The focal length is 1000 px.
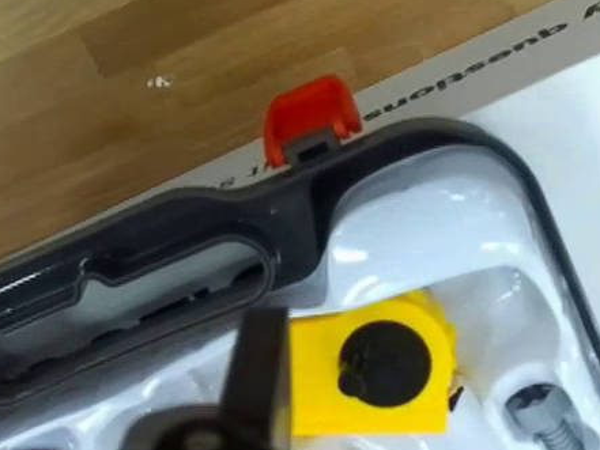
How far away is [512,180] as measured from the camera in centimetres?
29.9

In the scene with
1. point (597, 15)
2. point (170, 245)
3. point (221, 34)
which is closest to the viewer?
point (170, 245)

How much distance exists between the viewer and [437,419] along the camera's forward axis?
31.4cm

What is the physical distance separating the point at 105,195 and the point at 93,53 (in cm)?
6.4

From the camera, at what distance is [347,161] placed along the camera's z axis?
0.961ft

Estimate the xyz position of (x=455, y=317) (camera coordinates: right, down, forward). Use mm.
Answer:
(53, 32, 337)

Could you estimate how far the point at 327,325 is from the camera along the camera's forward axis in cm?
31.1

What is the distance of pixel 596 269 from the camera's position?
351mm

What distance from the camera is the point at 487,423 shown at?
1.144ft

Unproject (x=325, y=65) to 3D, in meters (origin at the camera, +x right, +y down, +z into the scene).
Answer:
(0.012, -0.069, 0.433)

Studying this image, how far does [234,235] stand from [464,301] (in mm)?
85

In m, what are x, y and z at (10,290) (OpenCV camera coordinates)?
(-0.087, 0.020, 0.311)

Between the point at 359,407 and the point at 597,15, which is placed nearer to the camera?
the point at 359,407

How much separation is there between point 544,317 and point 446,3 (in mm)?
163

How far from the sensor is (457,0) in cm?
42.2

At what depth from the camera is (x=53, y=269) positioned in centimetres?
30.7

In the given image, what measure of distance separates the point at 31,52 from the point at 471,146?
22.0 centimetres

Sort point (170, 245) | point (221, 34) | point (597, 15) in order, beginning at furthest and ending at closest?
point (221, 34), point (597, 15), point (170, 245)

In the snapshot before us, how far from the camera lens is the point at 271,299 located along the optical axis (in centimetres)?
30.6

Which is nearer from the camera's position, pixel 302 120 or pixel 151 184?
pixel 302 120

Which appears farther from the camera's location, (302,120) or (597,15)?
(597,15)

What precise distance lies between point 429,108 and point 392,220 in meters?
0.078
